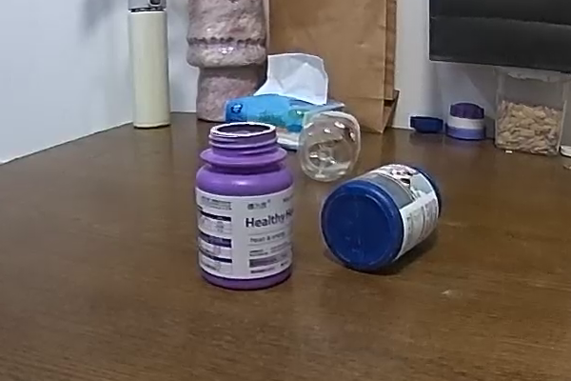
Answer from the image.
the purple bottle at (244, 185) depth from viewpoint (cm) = 35.2
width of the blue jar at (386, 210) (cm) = 6.0
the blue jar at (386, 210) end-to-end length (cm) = 9.1
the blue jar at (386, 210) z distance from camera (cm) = 37.1
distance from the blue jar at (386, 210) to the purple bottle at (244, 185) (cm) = 9.5
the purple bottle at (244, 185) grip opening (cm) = 6.0
